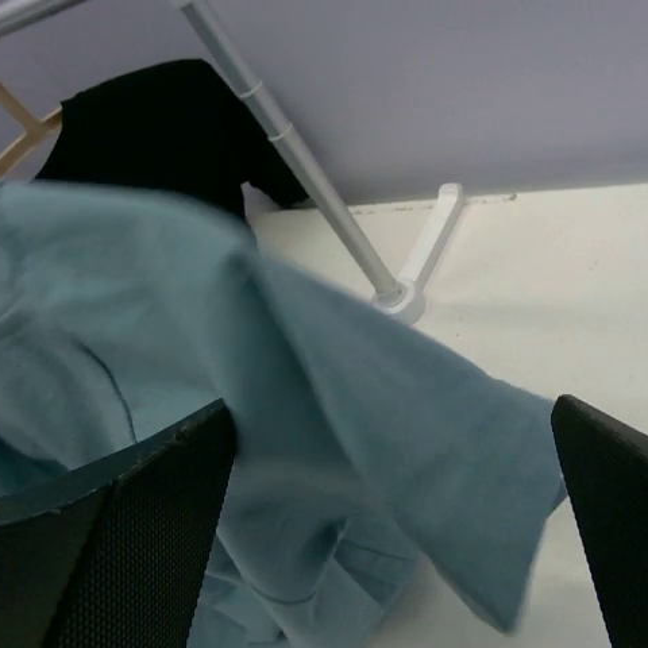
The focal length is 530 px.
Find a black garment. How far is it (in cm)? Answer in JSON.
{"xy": [165, 127], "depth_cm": 65.4}
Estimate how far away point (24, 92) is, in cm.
80.2
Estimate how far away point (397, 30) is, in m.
0.584
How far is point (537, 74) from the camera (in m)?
0.577
